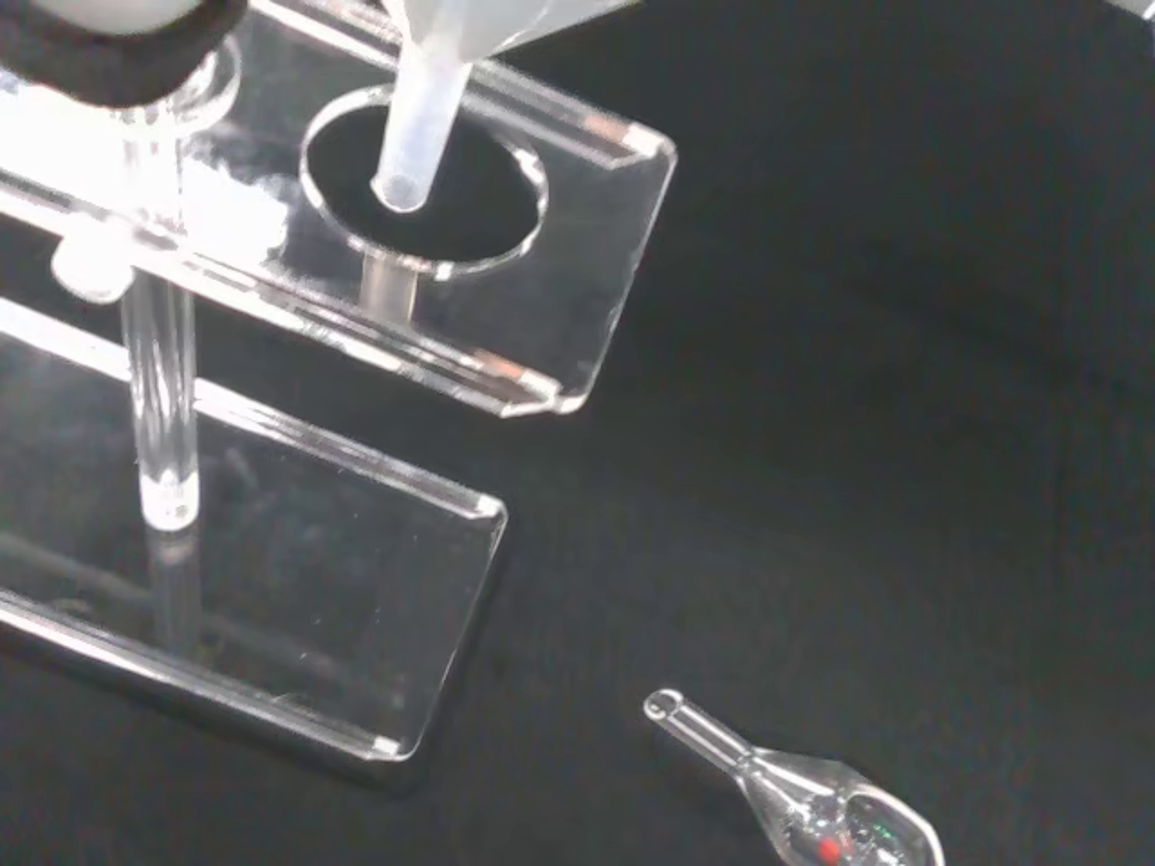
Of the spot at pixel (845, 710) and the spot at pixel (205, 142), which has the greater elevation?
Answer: the spot at pixel (205, 142)
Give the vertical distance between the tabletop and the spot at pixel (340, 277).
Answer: 18.4cm
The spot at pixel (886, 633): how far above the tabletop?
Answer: 0.0cm
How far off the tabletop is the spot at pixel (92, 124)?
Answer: 18.1cm
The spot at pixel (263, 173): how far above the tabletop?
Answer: 18.3cm
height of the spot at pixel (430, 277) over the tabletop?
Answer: 18.5cm
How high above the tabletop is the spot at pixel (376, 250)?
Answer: 18.5cm
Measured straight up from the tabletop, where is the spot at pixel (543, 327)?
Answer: 18.6cm
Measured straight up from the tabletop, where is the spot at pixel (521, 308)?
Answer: 18.5cm
